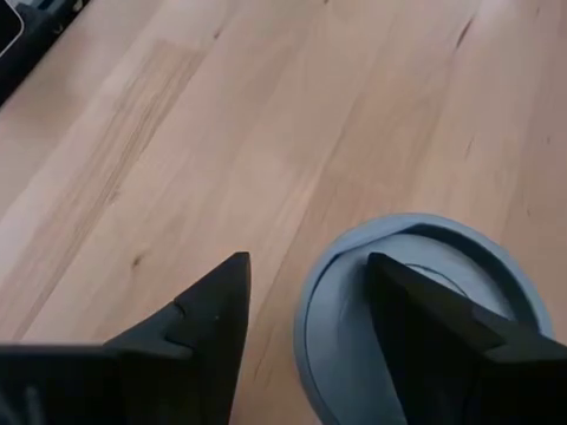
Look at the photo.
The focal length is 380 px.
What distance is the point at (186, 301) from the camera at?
72 millimetres
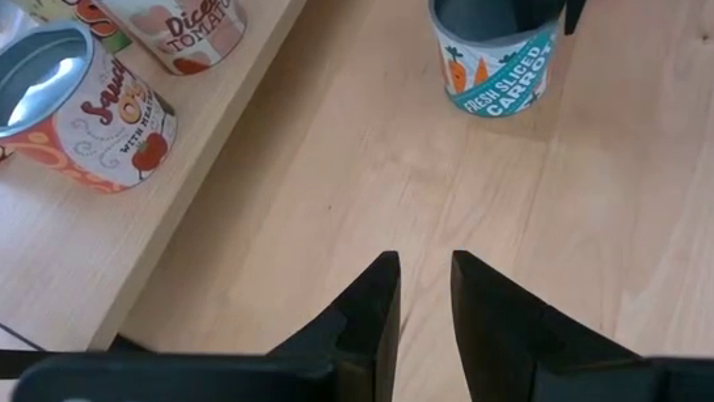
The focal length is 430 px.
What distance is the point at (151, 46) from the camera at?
231 millimetres
